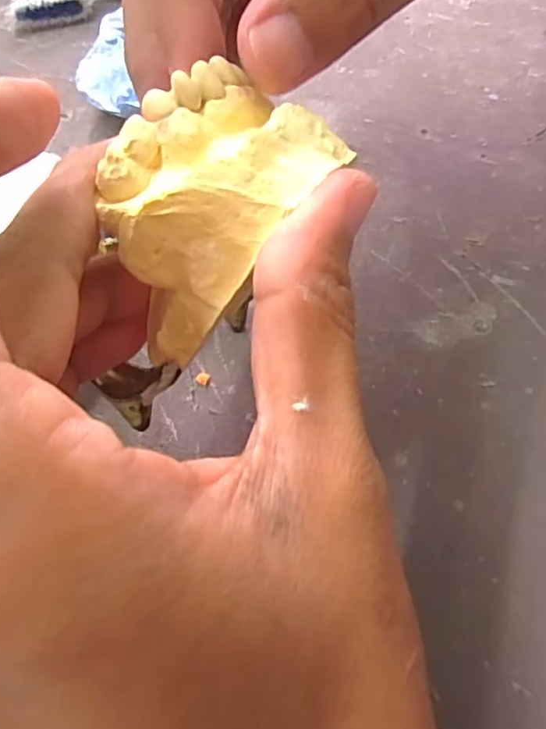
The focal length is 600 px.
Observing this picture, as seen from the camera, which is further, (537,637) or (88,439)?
(537,637)

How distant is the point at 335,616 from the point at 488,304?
12.5cm

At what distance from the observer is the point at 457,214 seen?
0.199 m

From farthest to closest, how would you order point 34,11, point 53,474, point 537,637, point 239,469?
point 34,11, point 537,637, point 239,469, point 53,474

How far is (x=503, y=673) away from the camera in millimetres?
142

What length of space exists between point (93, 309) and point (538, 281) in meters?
0.137

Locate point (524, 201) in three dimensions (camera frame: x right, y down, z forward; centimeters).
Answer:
(8.7, -5.7, 19.9)

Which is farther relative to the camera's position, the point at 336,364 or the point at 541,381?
the point at 541,381

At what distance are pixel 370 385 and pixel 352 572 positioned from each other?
90 millimetres

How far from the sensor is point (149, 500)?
70mm

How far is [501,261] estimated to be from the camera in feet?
0.622

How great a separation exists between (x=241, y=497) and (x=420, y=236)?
0.135 metres

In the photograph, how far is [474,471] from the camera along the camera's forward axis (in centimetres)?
16.1

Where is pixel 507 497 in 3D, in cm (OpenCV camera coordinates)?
(6.0, 3.2, 15.8)

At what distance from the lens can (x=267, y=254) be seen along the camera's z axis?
0.100 metres

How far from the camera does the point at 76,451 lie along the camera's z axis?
6.6cm

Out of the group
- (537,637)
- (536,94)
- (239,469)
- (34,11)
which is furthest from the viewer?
(34,11)

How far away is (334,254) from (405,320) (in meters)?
0.088

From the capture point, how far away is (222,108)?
0.362 ft

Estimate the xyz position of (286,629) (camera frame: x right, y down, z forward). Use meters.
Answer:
(0.002, 0.032, 0.079)

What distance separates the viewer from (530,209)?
19.8 centimetres

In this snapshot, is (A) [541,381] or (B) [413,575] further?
(A) [541,381]

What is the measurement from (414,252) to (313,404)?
11.1 centimetres
